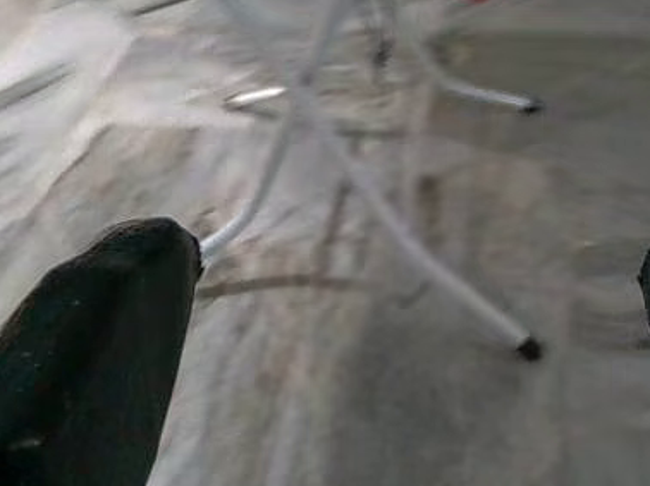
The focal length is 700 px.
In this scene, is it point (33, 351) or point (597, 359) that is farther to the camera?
point (597, 359)

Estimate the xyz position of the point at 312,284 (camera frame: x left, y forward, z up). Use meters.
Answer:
(0.018, 1.035, -0.061)

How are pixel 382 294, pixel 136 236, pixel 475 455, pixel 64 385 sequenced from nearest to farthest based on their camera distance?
pixel 64 385
pixel 136 236
pixel 475 455
pixel 382 294

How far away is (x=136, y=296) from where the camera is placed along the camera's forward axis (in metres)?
0.079

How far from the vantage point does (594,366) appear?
0.895 meters

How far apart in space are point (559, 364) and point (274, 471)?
0.388m

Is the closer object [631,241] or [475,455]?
[475,455]

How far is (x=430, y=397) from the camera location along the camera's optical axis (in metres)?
0.893

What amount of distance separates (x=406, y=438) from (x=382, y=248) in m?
0.307

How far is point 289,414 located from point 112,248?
2.784 feet

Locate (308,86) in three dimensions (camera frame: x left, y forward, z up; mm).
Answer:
(18, 794, 178)

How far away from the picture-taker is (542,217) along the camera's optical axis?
107.3cm

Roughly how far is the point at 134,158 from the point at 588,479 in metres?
0.914

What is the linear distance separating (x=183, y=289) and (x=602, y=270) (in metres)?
0.989

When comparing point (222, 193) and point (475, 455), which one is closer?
point (475, 455)

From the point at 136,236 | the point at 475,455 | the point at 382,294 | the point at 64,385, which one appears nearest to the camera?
the point at 64,385

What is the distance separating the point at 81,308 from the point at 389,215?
81.6 centimetres

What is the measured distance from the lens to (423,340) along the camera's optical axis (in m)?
0.946

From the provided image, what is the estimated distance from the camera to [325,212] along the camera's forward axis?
113.2cm

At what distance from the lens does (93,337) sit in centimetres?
6.9

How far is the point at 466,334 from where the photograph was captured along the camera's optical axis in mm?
945

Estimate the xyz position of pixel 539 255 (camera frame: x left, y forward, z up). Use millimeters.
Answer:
(-318, 1023, -18)

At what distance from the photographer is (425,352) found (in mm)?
934
